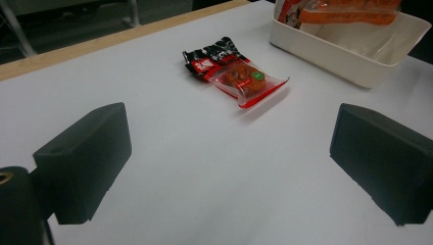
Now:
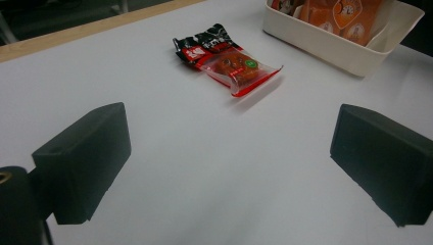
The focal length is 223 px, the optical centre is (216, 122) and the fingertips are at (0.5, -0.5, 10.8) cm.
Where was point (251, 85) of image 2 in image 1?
[258, 96]
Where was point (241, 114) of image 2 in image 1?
[248, 125]
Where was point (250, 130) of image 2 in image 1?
[257, 140]
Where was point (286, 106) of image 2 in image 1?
[293, 117]
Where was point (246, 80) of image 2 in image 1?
[253, 91]
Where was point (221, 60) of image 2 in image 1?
[228, 72]
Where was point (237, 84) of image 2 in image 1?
[244, 95]
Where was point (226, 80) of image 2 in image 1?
[233, 91]
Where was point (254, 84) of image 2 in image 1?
[261, 95]
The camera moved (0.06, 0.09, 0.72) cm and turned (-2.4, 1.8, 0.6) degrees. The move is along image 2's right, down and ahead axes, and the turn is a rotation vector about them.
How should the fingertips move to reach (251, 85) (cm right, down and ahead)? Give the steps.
Match in image 1: (258, 96)
Lens distortion: small
Corrected for the turn = (258, 96) rotated by (2.4, -1.8, -0.6) degrees = (251, 86)
Disparity in y = 86 − 85 = 1 px, too small to triangulate
Depth by eye ≈ 30.2 cm
Right of the camera = (x − centre x) × depth / focal length = (251 − 216) × 30.2 / 223 = 4.7 cm
Down from the camera = (y − centre y) × depth / focal length = (85 − 122) × 30.2 / 223 = -5.0 cm
From the fingertips = (right, down, depth) − fingertips = (4.7, -5.0, 30.2) − (0.5, -0.5, 10.8) = (4.2, -4.5, 19.4) cm
Between the fingers? no
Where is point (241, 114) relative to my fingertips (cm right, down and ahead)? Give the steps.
Match in image 1: (248, 125)
Lens distortion: small
Corrected for the turn = (248, 125) rotated by (2.4, -1.8, -0.6) degrees = (241, 115)
Disparity in y = 115 − 114 = 1 px, too small to triangulate
Depth by eye ≈ 28.4 cm
Right of the camera = (x − centre x) × depth / focal length = (241 − 216) × 28.4 / 223 = 3.2 cm
Down from the camera = (y − centre y) × depth / focal length = (114 − 122) × 28.4 / 223 = -1.0 cm
From the fingertips = (right, down, depth) − fingertips = (3.2, -1.0, 28.4) − (0.5, -0.5, 10.8) = (2.7, -0.5, 17.6) cm
Between the fingers? no
